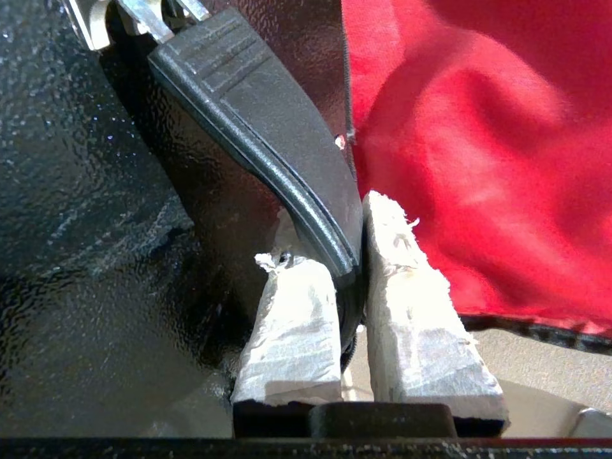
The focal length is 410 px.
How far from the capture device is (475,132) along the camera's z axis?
19.7cm

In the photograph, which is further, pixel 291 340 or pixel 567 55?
pixel 567 55

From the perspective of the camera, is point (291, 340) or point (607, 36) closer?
point (291, 340)

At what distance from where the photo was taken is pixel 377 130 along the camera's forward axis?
201 mm

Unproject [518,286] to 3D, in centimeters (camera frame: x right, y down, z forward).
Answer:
(12.7, 3.4, 24.4)

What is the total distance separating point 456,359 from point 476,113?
14.9 cm

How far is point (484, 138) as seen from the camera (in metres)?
0.198

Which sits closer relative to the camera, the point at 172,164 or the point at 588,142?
the point at 172,164

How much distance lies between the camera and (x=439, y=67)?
18.0 cm

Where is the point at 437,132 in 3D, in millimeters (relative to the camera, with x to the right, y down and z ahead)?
(63, -47, 197)

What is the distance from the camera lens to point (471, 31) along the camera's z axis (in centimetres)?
17.0

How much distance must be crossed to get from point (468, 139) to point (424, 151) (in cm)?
2.1

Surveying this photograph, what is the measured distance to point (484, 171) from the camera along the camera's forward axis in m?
0.209

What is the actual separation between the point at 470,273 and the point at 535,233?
0.147 feet

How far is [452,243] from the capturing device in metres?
0.238

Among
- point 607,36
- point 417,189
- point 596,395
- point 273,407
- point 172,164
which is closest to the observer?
point 273,407

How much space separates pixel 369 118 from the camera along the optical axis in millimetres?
200

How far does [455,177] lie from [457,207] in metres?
0.018

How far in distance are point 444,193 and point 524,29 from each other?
0.082 metres

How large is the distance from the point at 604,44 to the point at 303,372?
0.180 m

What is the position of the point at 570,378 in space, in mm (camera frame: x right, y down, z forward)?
(224, 126, 343)

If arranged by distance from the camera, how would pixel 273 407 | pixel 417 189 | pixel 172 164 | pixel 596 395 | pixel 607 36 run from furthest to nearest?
1. pixel 596 395
2. pixel 417 189
3. pixel 607 36
4. pixel 172 164
5. pixel 273 407

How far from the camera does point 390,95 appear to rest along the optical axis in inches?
7.56
